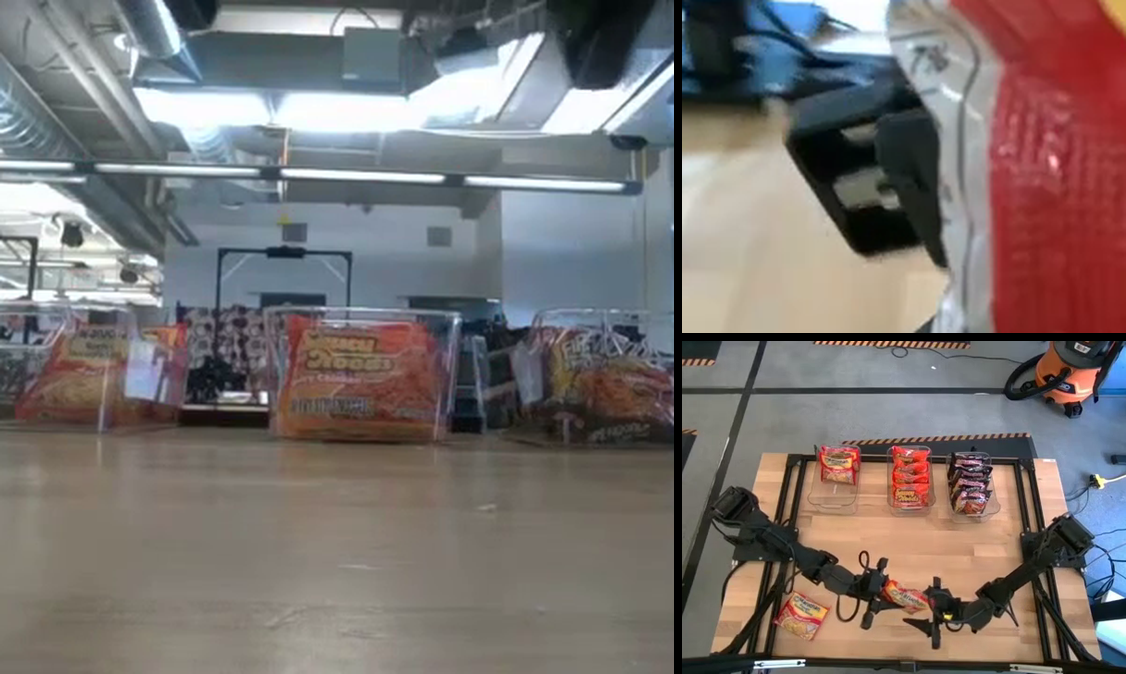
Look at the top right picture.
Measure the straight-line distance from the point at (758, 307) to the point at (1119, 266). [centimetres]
approx. 35.9 cm
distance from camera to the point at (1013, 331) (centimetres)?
approx. 6.2 cm
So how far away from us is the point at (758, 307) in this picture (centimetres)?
approx. 39.5 cm
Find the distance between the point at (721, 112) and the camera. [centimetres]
approx. 58.0 cm
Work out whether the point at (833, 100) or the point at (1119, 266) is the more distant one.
the point at (833, 100)
